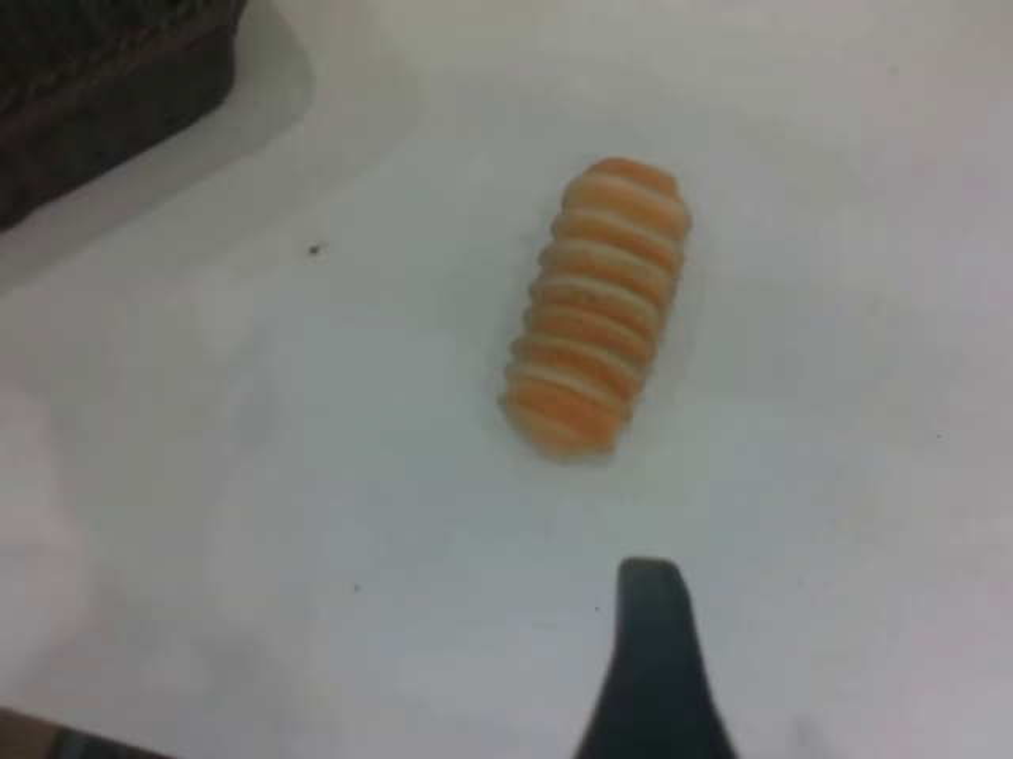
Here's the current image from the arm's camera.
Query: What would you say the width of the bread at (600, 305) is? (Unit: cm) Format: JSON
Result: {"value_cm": 6.0}
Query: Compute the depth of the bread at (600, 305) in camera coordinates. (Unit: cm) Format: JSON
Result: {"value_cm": 41.8}
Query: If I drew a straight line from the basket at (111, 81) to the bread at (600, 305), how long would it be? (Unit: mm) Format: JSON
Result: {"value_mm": 250}
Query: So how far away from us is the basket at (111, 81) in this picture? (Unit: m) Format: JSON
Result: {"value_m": 0.451}
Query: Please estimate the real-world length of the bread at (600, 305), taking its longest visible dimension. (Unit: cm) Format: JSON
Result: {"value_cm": 14.4}
